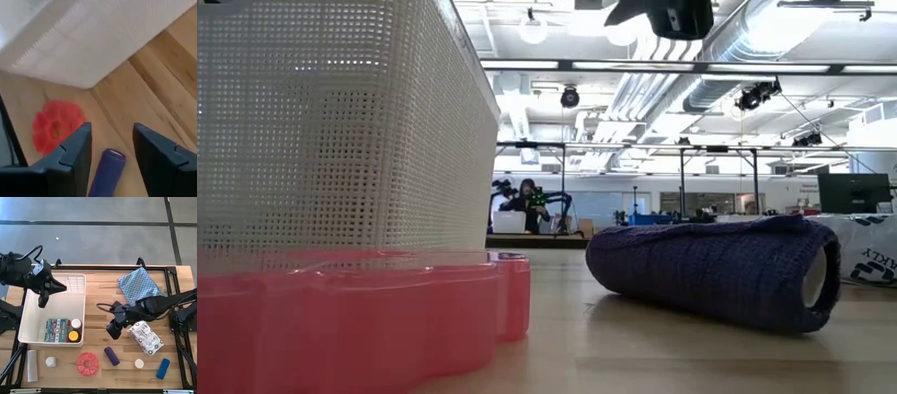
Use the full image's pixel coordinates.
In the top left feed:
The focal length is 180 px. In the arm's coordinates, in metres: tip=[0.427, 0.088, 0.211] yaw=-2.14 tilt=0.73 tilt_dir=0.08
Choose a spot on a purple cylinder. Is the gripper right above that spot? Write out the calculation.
Purple cylinder: pixel (106, 167)
Where the gripper would land: (165, 132)
Offset right in the picture ≈ -0.097 m
Offset up in the picture ≈ -0.058 m
Picture right, in the arm's axes = (cos(yaw), sin(yaw)) = (cos(-2.14), sin(-2.14)) = (-0.539, -0.842)
Picture up, in the arm's axes = (-sin(yaw), cos(yaw)) = (0.842, -0.539)
Move = offset right * picture right + offset up * picture up = -0.097 * (-0.539, -0.842) + (-0.058) * (0.842, -0.539) = (0.003, 0.113) m
Target = tip + move = (0.427, 0.088) + (0.003, 0.113) = (0.430, 0.201) m
Distance to move = sqrt(0.003^2 + 0.113^2) = 0.113 m
Lined up (within 0.02 m)? 0.113 >= 0.02, so no
